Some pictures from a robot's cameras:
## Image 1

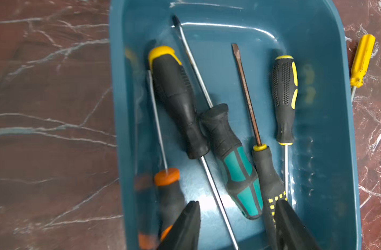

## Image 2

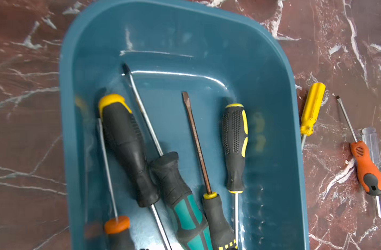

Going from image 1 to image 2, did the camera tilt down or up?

Up

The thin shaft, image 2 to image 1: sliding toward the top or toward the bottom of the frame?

Toward the top

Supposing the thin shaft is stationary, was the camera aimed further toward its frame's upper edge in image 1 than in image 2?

No

